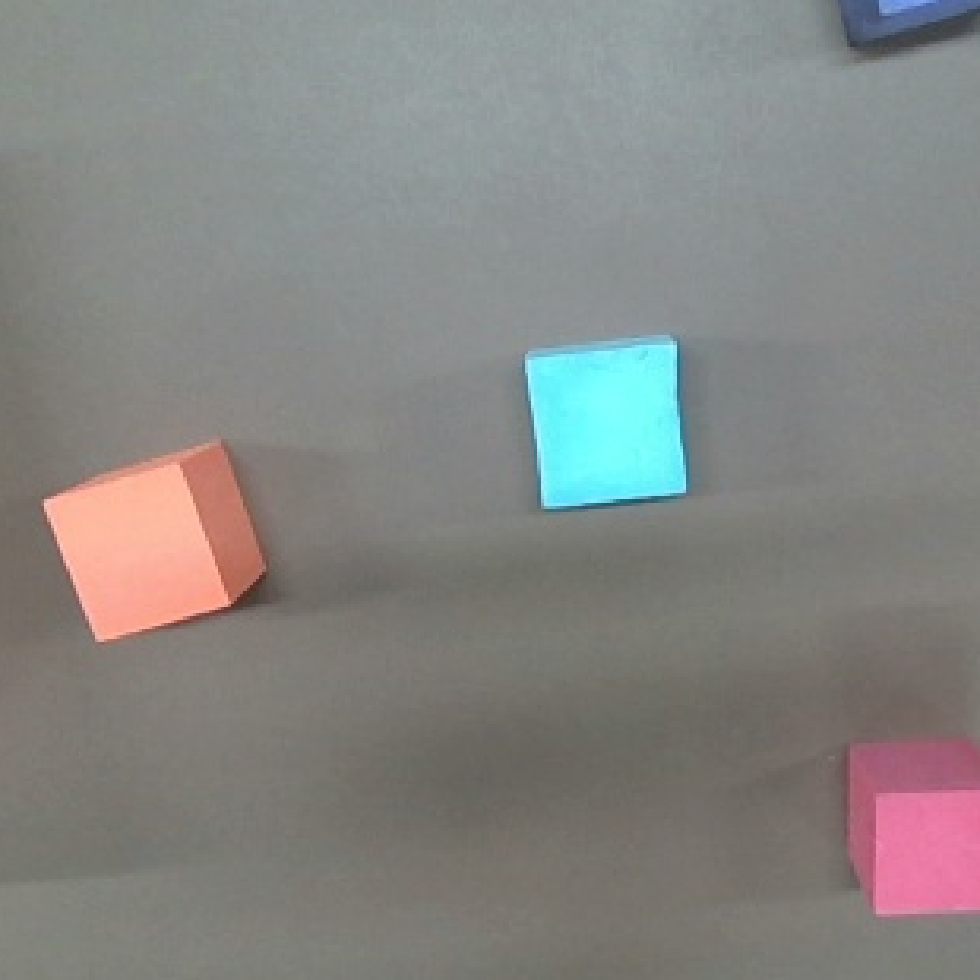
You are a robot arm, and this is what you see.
<question>If you walked around to the far side and faced the camera, would the orange cube at (156,539) be on your left or right relative to the blue block at (605,396)?</question>
<answer>right</answer>
<question>In standard pixel coordinates, does the blue block at (605,396) have a larger x-coordinate than the orange cube at (156,539)?</question>
<answer>yes</answer>
